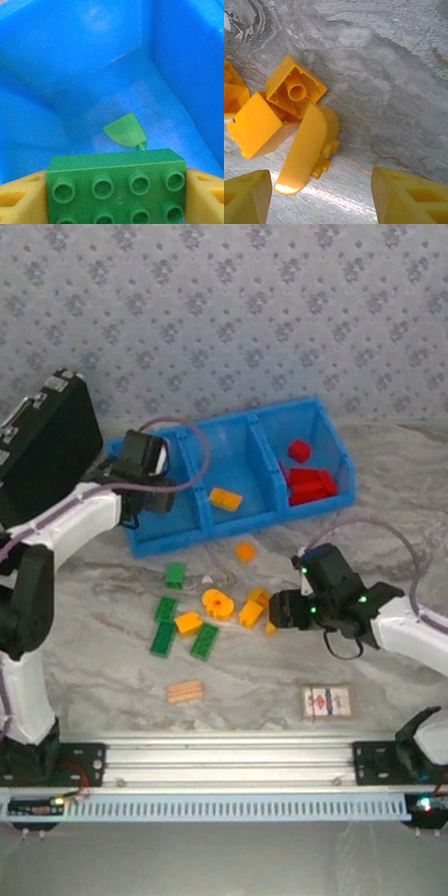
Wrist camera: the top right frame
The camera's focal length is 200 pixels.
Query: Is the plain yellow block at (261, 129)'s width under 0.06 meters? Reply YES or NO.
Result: YES
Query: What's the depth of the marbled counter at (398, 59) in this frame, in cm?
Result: ~13.5 centimeters
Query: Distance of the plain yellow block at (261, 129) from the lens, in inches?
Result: ~5.3 inches
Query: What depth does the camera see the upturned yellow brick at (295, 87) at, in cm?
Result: ~14.3 centimeters
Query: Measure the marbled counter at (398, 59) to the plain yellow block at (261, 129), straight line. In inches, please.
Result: ~4.2 inches
